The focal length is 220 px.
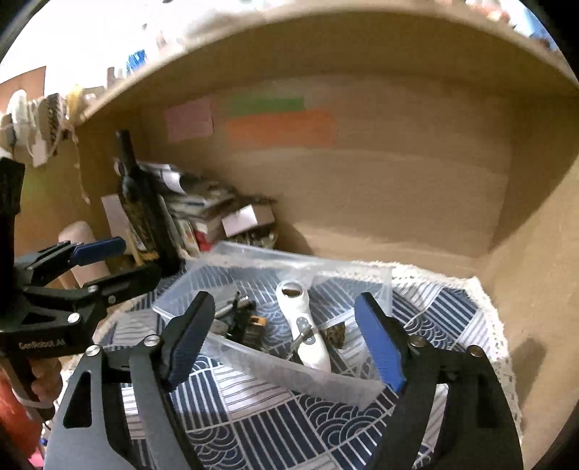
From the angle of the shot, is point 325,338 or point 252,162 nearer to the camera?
point 325,338

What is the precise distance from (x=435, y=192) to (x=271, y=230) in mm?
294

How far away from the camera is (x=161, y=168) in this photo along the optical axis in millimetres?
324

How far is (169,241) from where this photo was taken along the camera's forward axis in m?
0.386

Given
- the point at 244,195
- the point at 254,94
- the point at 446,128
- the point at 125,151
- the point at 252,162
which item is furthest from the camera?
the point at 244,195

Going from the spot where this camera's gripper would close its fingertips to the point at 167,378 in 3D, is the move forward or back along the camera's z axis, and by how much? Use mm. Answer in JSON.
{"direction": "back", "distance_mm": 73}

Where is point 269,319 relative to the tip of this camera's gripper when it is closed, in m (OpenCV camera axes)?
(-0.021, 0.071, 0.162)

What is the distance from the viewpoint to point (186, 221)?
0.371 meters

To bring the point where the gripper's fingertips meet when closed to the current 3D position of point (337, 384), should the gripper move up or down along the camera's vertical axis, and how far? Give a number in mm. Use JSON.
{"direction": "down", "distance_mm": 80}

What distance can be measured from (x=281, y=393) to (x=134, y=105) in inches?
19.21

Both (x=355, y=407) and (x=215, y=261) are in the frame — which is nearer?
(x=355, y=407)

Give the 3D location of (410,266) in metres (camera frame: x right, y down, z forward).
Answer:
(0.206, 0.042, 0.322)

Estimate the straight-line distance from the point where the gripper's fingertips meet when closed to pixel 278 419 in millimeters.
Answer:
149

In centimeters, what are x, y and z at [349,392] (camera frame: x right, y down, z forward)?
(5.6, 13.0, 15.4)

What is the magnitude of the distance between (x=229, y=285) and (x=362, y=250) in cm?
24.4

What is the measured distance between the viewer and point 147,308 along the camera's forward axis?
1.012ft

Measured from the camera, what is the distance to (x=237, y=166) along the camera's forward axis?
40.9cm

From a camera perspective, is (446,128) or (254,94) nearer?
(446,128)

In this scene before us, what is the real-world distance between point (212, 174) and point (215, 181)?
0.059ft

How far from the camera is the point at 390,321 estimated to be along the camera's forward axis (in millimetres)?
85

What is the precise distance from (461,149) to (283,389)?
40.3cm

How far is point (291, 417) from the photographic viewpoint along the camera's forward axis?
0.173 meters

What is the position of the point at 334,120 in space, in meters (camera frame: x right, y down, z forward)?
(0.077, -0.185, 0.304)

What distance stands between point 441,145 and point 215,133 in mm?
401

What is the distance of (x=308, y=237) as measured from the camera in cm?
42.6

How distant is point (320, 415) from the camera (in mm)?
171

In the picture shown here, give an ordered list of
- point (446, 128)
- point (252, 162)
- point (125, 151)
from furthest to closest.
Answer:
point (252, 162) > point (125, 151) > point (446, 128)
